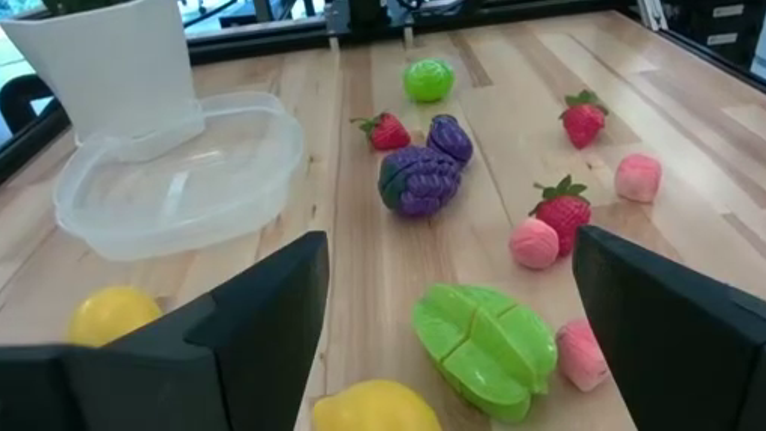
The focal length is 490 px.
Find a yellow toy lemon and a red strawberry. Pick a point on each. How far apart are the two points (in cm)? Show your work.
Yellow toy lemon: at (376, 407), depth ≈ 19.0 cm
Red strawberry: at (584, 116), depth ≈ 40.6 cm
Offset across the image ≈ 21.0 cm
Depth offset = 40.6 − 19.0 = 21.6 cm
Distance = √(offset across the image² + depth offset²) = √(21.0² + 21.6²) = 30.1 cm
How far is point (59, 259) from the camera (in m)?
0.351
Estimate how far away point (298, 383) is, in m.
0.086
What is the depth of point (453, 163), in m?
0.353
